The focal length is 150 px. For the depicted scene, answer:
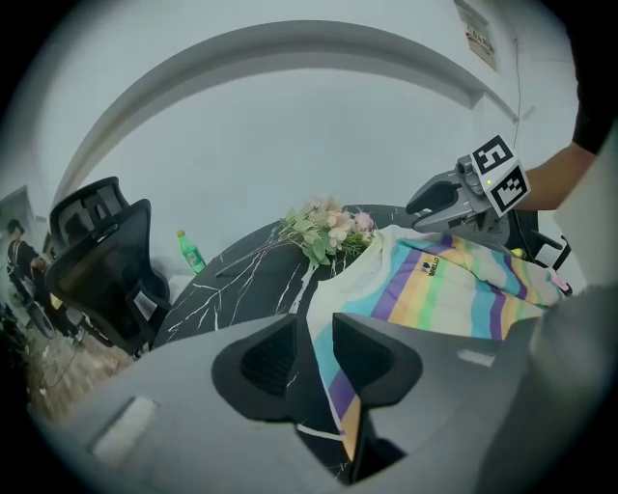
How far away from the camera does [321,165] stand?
0.66 metres

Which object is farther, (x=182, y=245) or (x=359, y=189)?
(x=359, y=189)

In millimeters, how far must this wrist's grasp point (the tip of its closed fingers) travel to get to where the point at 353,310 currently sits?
83

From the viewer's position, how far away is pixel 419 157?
2.114 feet

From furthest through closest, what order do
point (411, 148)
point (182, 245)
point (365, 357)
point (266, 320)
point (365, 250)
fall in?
point (411, 148), point (182, 245), point (365, 250), point (266, 320), point (365, 357)

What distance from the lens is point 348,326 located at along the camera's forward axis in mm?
80

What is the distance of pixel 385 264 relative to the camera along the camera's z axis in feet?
0.75

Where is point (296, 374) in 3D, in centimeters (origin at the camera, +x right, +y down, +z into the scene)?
(-1.5, 13.5, 11.8)

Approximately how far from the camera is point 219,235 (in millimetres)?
799

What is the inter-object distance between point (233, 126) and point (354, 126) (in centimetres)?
56.8

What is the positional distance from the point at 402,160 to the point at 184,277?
159.3cm

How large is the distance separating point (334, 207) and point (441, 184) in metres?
0.20

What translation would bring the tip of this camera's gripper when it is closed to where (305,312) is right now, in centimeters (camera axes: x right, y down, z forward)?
(-1.6, 3.9, 7.3)

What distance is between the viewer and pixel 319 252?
0.23 metres

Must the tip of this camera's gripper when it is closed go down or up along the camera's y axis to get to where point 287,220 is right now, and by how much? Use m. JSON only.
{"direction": "up", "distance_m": 0.099}

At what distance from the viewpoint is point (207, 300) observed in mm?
201

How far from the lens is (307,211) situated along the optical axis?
0.27 metres

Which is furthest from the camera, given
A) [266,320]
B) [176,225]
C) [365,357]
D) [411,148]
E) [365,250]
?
[176,225]

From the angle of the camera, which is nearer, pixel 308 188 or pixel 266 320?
pixel 266 320

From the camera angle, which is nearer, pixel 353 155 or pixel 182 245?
pixel 182 245

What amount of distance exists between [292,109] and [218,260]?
683 mm

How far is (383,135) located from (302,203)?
0.55 m

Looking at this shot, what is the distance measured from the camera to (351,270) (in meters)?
0.23

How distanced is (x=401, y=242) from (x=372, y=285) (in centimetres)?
13.3

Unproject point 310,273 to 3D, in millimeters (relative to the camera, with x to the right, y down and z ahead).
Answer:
(-2, 52, 243)

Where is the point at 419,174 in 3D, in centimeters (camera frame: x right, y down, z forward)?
(63.1, -40.3, 69.3)

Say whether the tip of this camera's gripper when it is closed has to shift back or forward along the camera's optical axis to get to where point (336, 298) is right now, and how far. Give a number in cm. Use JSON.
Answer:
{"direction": "forward", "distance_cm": 7.4}
